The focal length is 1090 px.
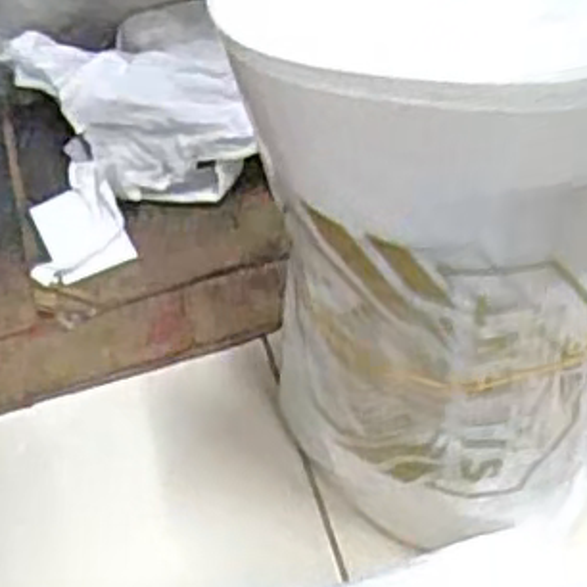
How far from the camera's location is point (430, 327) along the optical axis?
1.185 feet

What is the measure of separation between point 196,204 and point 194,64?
80 millimetres

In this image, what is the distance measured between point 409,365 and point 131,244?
267 millimetres

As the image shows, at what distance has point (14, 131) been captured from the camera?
674 mm

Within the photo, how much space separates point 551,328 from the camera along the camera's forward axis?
0.370m

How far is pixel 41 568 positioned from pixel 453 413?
257 millimetres

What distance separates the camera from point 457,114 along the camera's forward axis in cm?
30.5

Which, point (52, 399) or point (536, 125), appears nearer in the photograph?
point (536, 125)

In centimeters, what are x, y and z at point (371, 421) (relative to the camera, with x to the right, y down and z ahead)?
(3.0, 4.9, 41.5)

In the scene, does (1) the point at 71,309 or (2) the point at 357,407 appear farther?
(1) the point at 71,309

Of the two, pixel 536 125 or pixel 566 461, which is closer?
pixel 536 125

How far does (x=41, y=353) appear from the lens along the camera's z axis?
22.66 inches

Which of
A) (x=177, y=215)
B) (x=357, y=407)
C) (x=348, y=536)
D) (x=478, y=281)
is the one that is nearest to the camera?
(x=478, y=281)

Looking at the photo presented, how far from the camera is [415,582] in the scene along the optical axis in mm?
401

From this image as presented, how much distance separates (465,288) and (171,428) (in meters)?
0.255

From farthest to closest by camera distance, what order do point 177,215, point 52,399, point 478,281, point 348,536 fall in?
point 177,215 → point 52,399 → point 348,536 → point 478,281

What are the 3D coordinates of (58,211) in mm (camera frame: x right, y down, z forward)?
(-131, -46, 627)

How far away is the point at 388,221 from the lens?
346mm

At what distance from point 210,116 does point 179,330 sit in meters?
0.118

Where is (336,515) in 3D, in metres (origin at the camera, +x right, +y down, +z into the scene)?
(0.020, 0.103, 0.504)

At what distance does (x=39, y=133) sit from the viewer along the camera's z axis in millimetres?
673

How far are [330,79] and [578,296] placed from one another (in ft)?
0.395

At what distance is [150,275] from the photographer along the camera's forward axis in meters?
0.598
